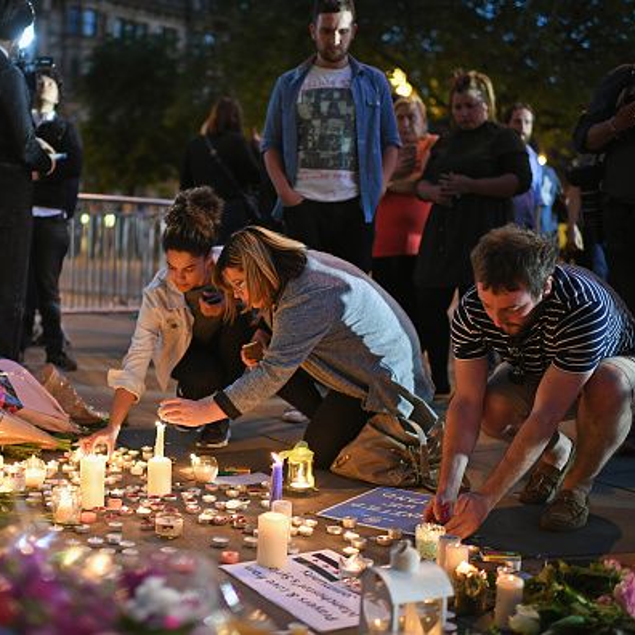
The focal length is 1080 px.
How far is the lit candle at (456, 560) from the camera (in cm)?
260.7
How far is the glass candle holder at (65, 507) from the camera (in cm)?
317.4
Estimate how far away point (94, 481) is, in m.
3.320
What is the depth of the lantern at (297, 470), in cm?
366.2
